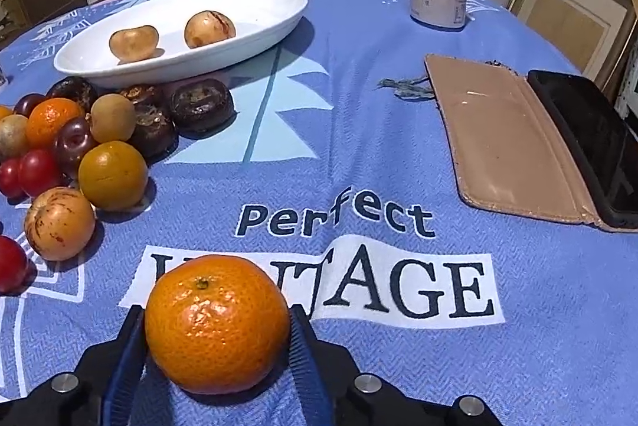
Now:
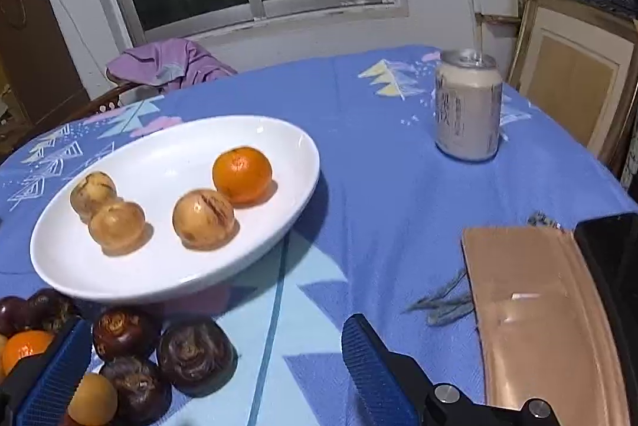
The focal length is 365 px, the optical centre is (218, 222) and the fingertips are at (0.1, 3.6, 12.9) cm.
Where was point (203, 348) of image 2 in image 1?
[210, 94]
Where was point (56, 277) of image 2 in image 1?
[79, 74]
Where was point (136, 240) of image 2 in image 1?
[149, 55]
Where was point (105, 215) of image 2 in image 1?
[126, 31]
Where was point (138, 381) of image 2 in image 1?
[152, 119]
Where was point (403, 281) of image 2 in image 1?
[374, 75]
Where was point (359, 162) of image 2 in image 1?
[343, 18]
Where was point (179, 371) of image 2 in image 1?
[189, 109]
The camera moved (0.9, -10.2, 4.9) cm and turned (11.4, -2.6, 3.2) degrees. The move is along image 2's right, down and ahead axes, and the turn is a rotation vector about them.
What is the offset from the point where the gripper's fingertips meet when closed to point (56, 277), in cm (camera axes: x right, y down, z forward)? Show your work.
In image 1: (79, 74)
Lens distortion: too large to triangulate
Estimated depth: about 25.0 cm
Right of the camera: about -12.0 cm
Down from the camera: about 4.1 cm
From the fingertips = (right, down, depth) - fingertips = (-12.0, 4.1, 25.0) - (0.1, 3.6, 12.9) = (-12.1, 0.5, 12.1) cm
Is that point where the fingertips would close? no
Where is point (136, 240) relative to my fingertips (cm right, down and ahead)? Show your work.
In image 1: (149, 55)
Lens distortion: too large to triangulate
Estimated depth: about 29.6 cm
Right of the camera = (x - centre x) * depth / focal length = (136 - 218) * 29.6 / 365 = -6.6 cm
Down from the camera = (y - centre y) * depth / focal length = (240 - 222) * 29.6 / 365 = 1.5 cm
From the fingertips = (right, down, depth) - fingertips = (-6.6, 1.5, 29.6) - (0.1, 3.6, 12.9) = (-6.7, -2.1, 16.7) cm
Is that point where the fingertips would close? no
